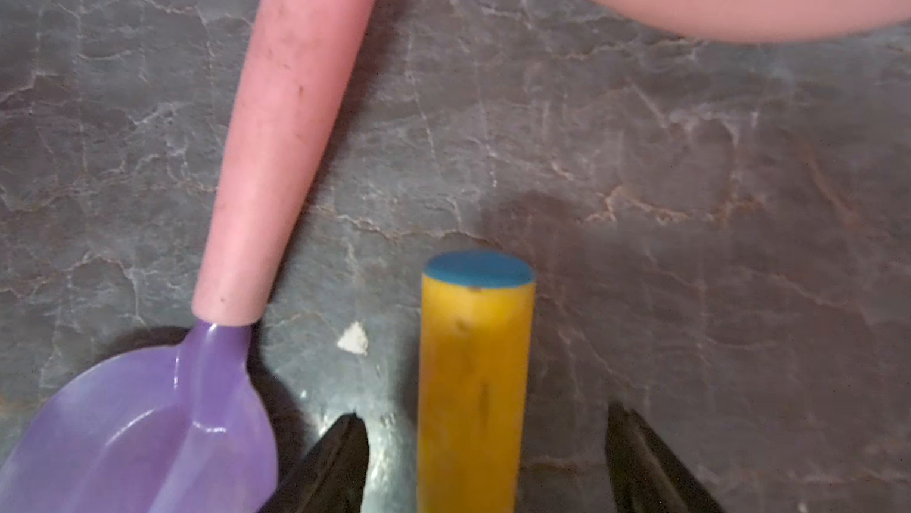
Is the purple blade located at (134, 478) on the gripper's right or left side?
left
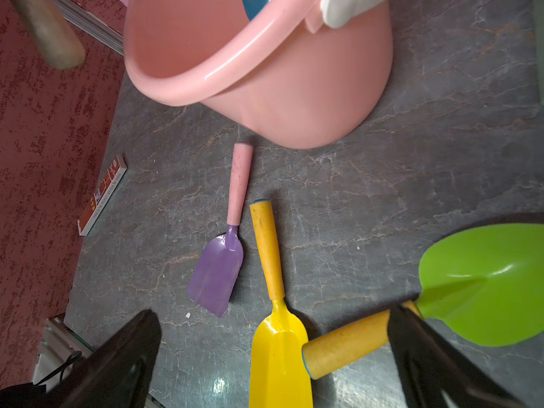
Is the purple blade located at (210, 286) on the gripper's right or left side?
left
